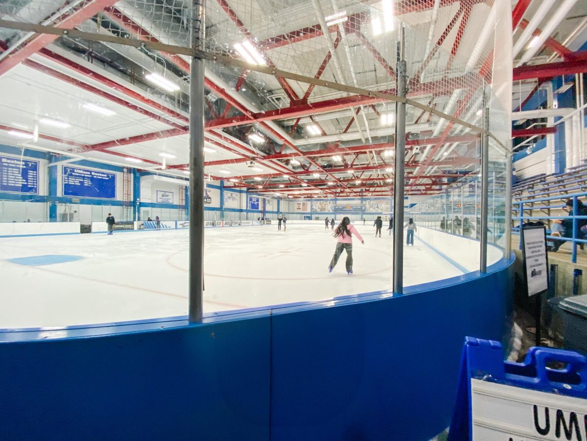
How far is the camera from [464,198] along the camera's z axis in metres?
6.39

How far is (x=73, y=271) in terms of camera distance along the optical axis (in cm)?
460

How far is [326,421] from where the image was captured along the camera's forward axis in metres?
1.29

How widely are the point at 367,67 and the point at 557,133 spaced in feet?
34.0

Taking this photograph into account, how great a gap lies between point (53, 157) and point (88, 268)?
5.98 m

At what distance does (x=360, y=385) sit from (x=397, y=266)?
77 centimetres

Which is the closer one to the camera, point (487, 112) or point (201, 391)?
point (201, 391)

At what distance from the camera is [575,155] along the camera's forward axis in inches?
279

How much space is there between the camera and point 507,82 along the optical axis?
3043 millimetres

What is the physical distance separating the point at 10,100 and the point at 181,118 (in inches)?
176

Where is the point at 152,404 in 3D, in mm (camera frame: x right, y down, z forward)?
(-620, 806, 1025)

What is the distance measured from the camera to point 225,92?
547 cm

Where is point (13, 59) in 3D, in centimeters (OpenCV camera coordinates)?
(-360, -207, 300)

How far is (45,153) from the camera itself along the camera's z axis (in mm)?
7191

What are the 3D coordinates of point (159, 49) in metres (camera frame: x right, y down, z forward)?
(-0.65, -0.83, 1.13)

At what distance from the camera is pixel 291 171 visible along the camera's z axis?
51.7 ft

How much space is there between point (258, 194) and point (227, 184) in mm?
7440

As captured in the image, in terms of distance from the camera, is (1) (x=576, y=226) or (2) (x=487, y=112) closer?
(2) (x=487, y=112)

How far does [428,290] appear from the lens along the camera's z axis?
5.23 ft

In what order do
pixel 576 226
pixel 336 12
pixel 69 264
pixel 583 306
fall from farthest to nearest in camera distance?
pixel 69 264, pixel 576 226, pixel 336 12, pixel 583 306

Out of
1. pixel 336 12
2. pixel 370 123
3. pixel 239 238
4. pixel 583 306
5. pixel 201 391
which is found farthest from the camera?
pixel 239 238

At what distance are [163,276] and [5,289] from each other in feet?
6.55

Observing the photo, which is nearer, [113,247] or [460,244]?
[460,244]
